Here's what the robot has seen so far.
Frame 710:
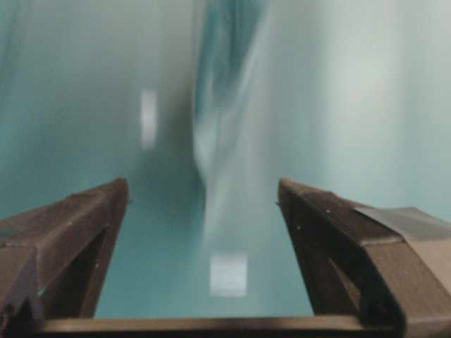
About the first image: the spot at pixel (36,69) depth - 11 inches
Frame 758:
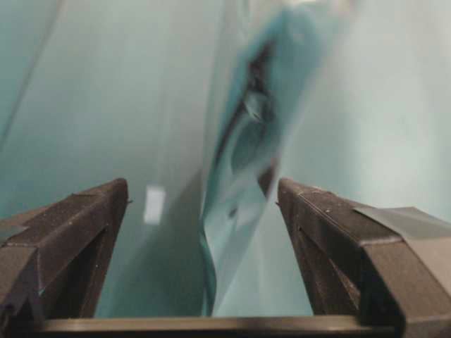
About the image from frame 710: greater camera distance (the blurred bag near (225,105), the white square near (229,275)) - the blurred bag
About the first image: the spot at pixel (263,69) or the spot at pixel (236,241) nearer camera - the spot at pixel (236,241)
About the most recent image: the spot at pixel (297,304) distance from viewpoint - 7 inches
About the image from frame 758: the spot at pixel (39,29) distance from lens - 11 inches
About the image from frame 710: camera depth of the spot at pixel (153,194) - 9 inches
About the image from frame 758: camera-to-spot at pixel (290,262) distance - 8 inches
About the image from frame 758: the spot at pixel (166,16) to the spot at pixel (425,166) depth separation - 3 inches
